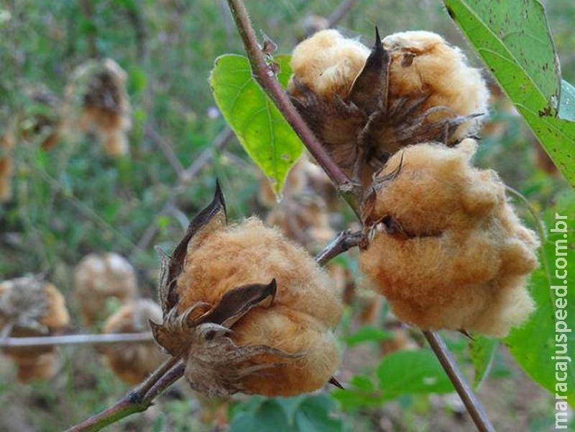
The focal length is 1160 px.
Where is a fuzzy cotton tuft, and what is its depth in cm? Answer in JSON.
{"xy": [448, 243], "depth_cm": 28.7}
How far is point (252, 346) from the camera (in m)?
0.286
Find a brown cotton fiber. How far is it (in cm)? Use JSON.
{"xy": [384, 95], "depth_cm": 32.7}
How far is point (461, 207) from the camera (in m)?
0.289
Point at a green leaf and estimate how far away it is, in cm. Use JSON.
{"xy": [256, 116], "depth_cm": 40.4}
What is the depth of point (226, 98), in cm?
39.5
